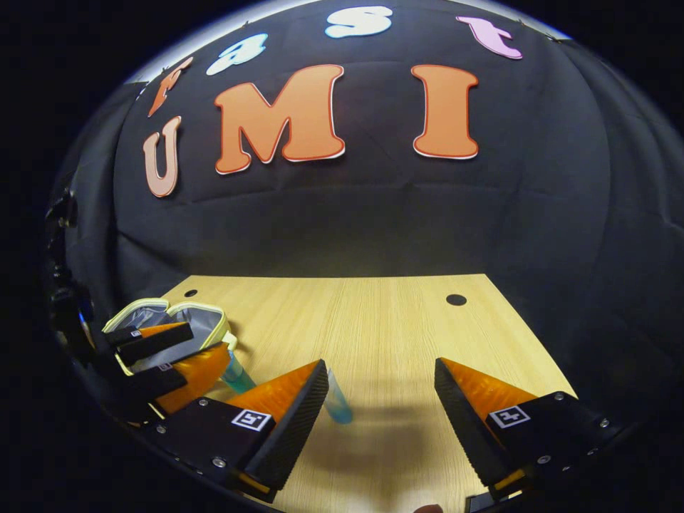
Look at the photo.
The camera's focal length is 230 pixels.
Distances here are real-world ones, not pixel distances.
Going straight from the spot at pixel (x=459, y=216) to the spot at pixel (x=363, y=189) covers 26.2 cm.
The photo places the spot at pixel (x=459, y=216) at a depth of 53.5 cm.
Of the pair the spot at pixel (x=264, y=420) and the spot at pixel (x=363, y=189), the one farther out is the spot at pixel (x=363, y=189).
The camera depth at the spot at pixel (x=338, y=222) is 59.9 cm.
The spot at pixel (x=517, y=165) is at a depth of 42.8 cm.
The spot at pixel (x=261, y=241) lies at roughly 66.7 cm from the camera.
